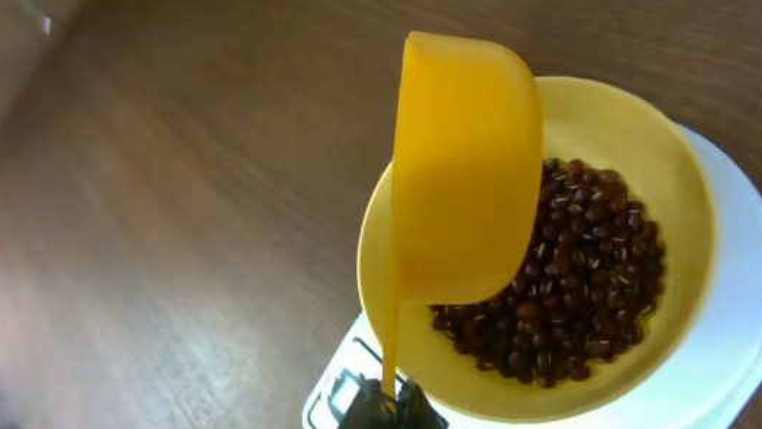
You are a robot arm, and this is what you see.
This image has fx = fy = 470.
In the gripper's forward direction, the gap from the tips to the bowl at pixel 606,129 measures 9.9cm.
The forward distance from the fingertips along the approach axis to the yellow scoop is 3.0cm.
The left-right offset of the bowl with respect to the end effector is 7.5cm to the right.
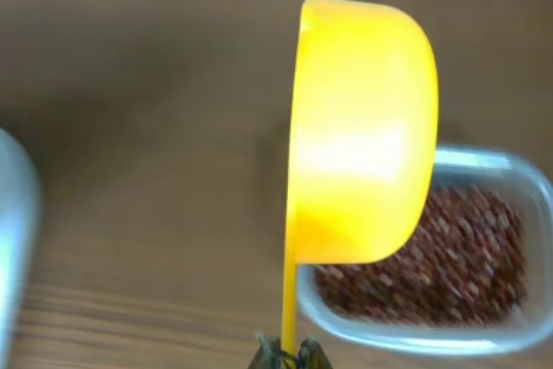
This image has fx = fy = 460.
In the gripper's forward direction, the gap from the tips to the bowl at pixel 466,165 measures 19.6cm.
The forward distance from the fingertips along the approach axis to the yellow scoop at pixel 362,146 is 2.7cm.
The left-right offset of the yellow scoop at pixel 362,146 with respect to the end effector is 1.5cm to the right.
